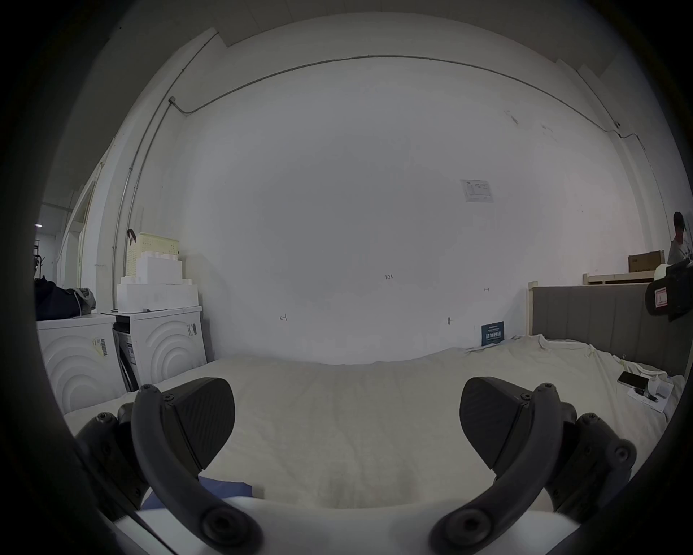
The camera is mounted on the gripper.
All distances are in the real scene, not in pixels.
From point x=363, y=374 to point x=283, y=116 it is 1904 millimetres.
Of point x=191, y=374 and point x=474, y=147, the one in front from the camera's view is point x=191, y=374.
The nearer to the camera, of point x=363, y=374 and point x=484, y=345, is point x=363, y=374.
